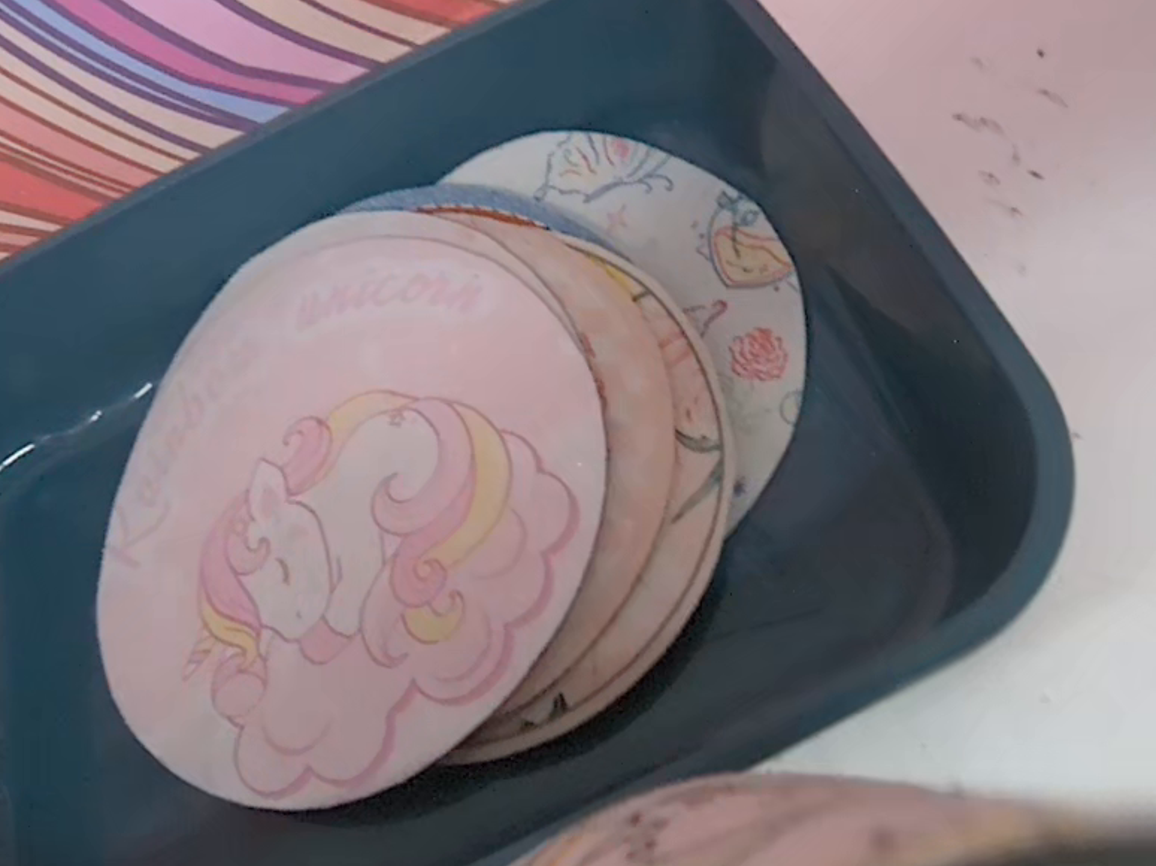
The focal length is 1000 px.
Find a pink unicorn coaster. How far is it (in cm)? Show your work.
Pixel: (360, 497)
Edge pixels: (246, 803), (461, 243)
Apparent size = √((461 − 246)² + (803 − 243)²) = 600 px
True size ≈ 17.9 cm
Distance from the camera = focal length × true size ÷ apparent size = 1000 × 17.9 ÷ 600 = 29.8 cm
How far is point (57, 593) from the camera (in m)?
0.362
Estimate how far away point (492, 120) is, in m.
0.368
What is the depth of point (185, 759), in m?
0.295
